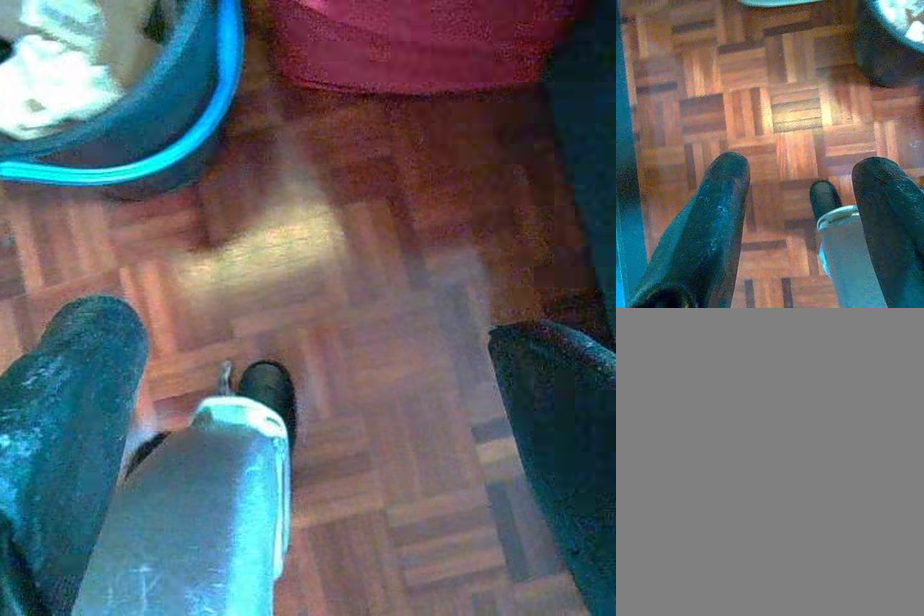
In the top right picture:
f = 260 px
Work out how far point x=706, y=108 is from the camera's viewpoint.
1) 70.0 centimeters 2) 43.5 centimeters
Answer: 1) 70.0 centimeters
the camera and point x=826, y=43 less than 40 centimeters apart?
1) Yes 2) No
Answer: 2) No
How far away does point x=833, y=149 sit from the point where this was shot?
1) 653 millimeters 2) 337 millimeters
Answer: 1) 653 millimeters
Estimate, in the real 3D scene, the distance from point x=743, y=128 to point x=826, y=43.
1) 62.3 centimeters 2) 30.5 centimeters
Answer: 2) 30.5 centimeters
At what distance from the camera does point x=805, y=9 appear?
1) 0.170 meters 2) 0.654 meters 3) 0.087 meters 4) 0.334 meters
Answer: 2) 0.654 meters
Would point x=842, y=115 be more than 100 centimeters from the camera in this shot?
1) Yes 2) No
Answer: 2) No
